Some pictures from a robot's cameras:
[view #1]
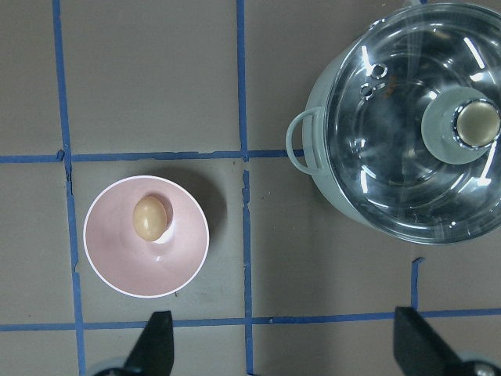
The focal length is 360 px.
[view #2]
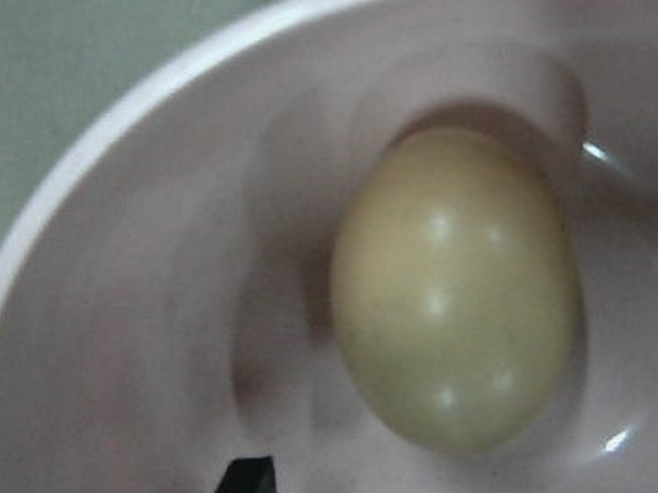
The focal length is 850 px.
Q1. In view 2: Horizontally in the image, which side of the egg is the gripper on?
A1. Right

